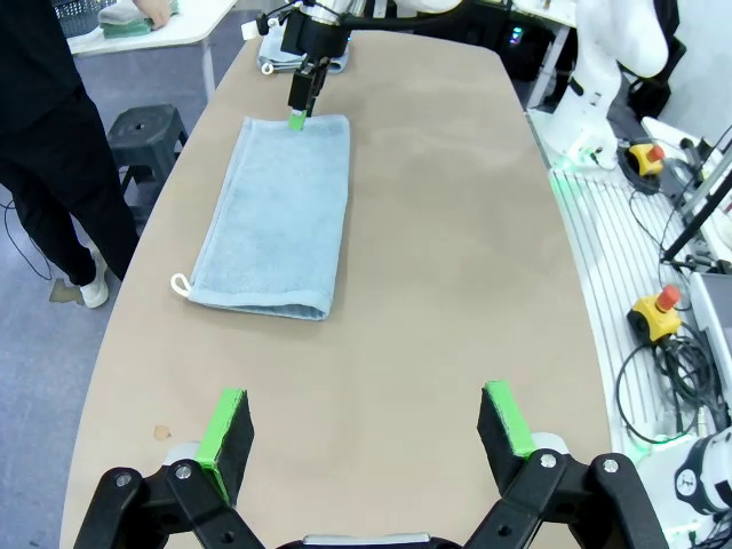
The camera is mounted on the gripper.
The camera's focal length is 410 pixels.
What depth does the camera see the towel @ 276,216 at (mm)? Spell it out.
five hundred twenty-six millimetres
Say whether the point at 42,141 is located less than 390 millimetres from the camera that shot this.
nope
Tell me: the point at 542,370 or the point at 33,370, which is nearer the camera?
the point at 542,370
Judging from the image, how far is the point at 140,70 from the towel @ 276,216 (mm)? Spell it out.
two thousand six hundred forty-five millimetres
